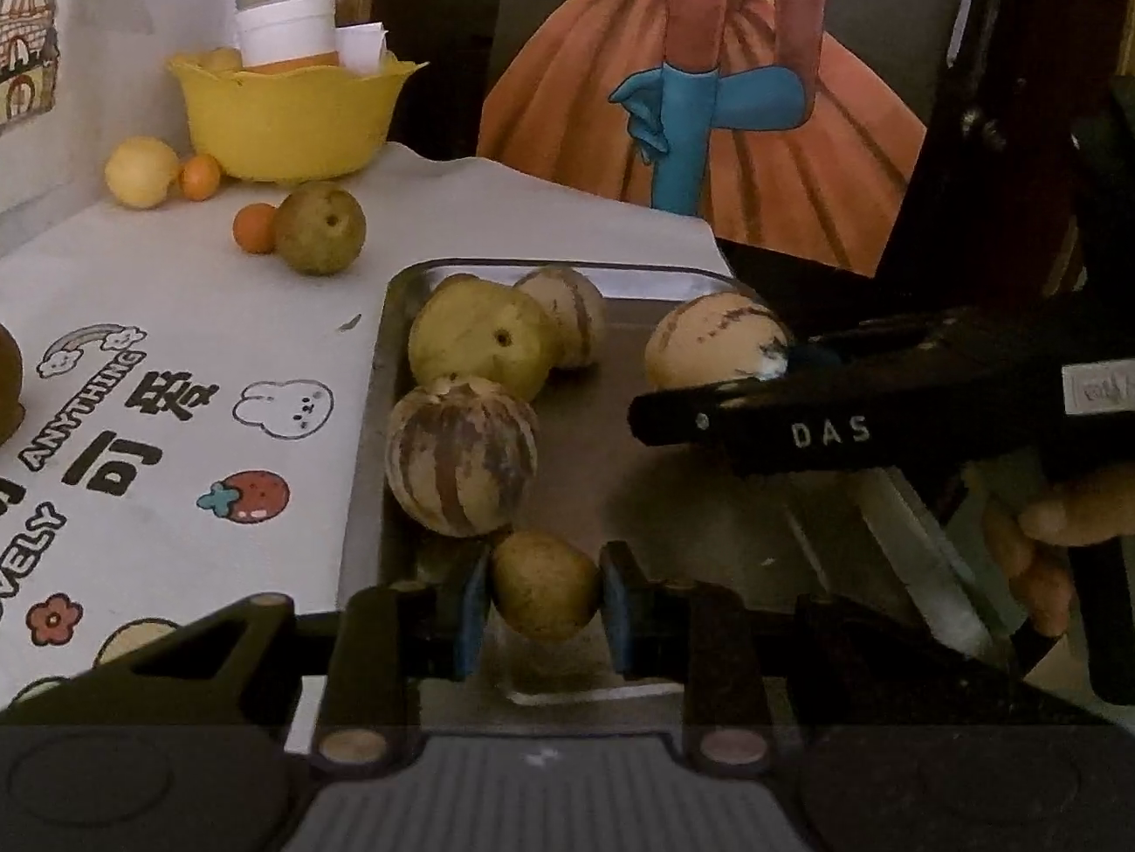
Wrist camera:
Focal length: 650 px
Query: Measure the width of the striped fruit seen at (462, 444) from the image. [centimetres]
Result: 4.3 cm
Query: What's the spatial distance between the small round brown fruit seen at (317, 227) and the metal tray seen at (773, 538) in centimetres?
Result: 26.2 cm
